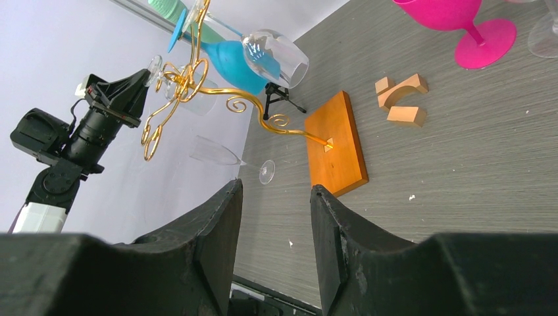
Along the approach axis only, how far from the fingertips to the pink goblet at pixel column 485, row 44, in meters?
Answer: About 0.292 meters.
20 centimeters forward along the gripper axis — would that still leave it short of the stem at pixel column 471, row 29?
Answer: yes
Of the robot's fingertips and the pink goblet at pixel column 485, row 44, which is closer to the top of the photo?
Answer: The pink goblet at pixel column 485, row 44 is closer to the top edge than the robot's fingertips.
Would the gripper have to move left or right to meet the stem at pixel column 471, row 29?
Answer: I'd say right.
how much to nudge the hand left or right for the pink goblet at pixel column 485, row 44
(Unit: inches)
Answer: Just about 11.3 inches right.
